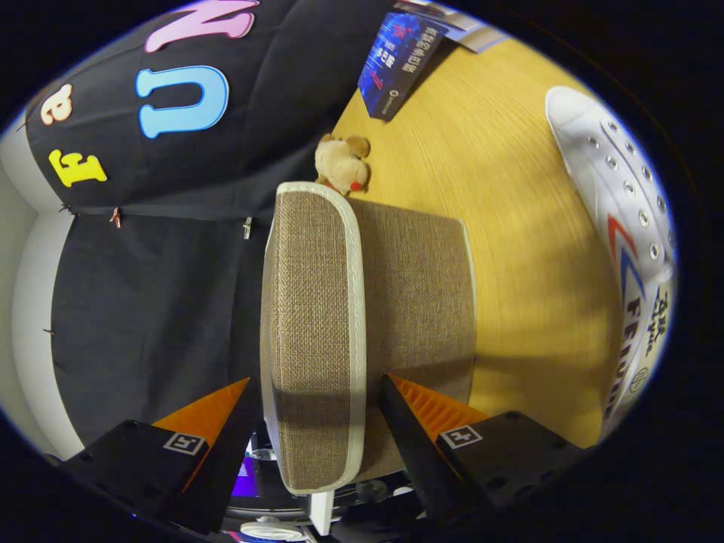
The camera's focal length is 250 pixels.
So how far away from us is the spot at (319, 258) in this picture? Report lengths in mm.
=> 141 millimeters.
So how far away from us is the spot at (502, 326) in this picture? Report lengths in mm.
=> 200 millimeters.
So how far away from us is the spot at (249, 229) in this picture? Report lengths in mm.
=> 993 millimeters.
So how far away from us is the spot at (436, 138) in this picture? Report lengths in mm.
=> 275 millimeters.
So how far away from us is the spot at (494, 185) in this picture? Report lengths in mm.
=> 210 millimeters.
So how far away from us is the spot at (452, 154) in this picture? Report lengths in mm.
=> 256 millimeters.
